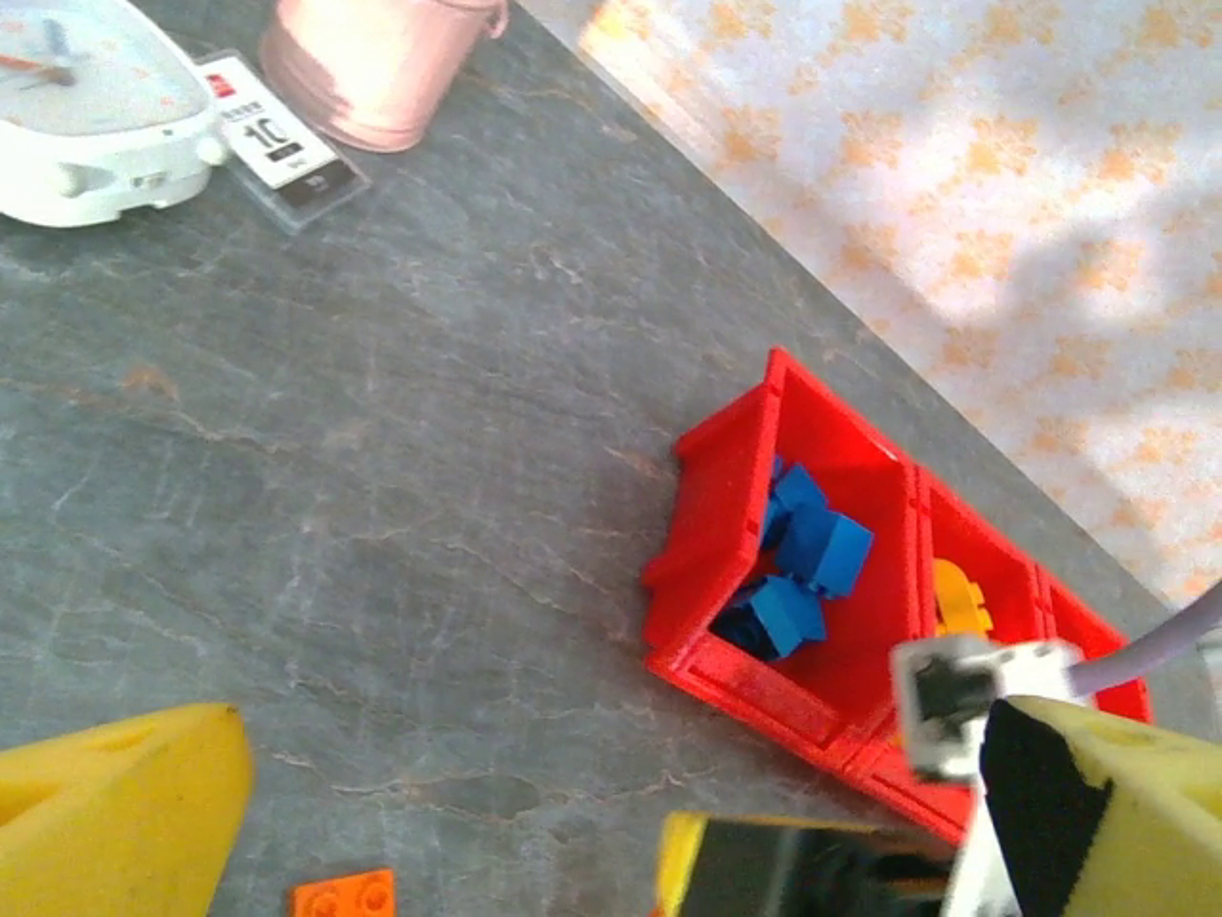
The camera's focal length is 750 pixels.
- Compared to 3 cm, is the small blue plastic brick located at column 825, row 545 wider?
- Yes
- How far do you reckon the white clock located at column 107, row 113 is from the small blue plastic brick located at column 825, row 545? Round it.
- 37 cm
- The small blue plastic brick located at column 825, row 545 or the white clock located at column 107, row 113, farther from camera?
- The small blue plastic brick
